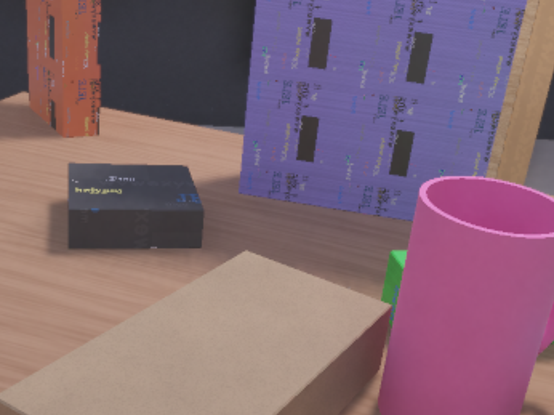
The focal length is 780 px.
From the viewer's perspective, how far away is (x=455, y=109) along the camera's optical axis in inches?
22.46

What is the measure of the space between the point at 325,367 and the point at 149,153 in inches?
15.37

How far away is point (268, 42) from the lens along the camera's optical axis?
1.884 feet

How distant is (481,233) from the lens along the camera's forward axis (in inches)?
12.31

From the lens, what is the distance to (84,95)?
69.2 centimetres

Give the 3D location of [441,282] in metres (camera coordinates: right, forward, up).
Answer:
(0.070, 0.329, -0.032)

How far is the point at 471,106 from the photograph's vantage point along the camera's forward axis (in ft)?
1.863

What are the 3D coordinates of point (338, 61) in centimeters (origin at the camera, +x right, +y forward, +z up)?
(4.5, 57.1, 10.5)

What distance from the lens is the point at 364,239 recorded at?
567 mm

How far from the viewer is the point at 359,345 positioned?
0.370 metres

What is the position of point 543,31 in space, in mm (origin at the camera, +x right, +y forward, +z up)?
(770, 2273, 507)

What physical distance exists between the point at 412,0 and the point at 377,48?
0.040m

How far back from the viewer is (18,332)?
410 millimetres

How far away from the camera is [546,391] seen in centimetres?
41.0

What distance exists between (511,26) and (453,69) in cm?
4.8
